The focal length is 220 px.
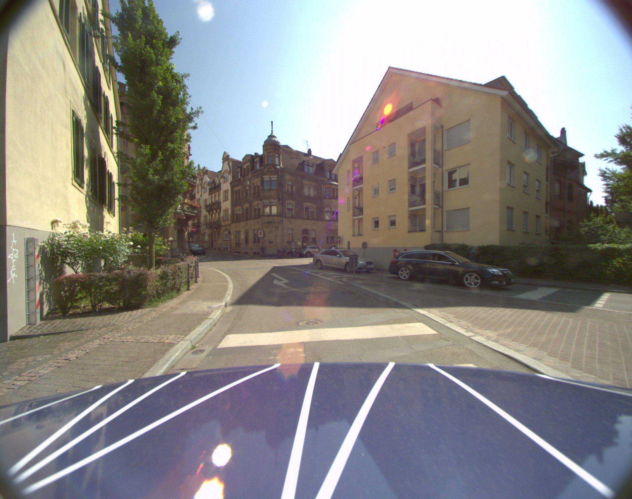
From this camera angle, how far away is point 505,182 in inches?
513

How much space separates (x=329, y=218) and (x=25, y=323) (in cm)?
3672

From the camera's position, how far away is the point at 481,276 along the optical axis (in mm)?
8078

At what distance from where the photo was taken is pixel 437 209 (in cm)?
1544

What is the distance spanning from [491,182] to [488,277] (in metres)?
8.16

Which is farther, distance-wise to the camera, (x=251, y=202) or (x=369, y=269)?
(x=251, y=202)

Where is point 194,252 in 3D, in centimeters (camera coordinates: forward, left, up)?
(2986, 1656, -4)

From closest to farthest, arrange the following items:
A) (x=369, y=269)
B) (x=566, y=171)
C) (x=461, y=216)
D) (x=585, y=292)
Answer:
(x=585, y=292), (x=369, y=269), (x=461, y=216), (x=566, y=171)

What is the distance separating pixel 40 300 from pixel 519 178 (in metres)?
22.1

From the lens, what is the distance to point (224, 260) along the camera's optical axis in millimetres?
24264

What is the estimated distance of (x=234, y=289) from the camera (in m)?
9.07

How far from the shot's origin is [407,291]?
787 cm

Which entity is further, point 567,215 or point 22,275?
point 567,215

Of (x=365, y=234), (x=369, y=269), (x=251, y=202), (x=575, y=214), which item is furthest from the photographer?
(x=251, y=202)

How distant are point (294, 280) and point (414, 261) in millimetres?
5762

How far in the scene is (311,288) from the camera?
892 centimetres

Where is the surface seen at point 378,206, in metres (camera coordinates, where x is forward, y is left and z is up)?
(18.23, -5.01, 3.76)

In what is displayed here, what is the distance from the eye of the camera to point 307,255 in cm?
2842

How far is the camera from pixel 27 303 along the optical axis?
148 inches

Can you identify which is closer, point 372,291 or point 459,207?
point 372,291

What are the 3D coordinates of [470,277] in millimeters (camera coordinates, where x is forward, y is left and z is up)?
(8297, -5742, -952)

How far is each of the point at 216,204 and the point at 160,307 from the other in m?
39.0

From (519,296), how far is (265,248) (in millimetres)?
26658
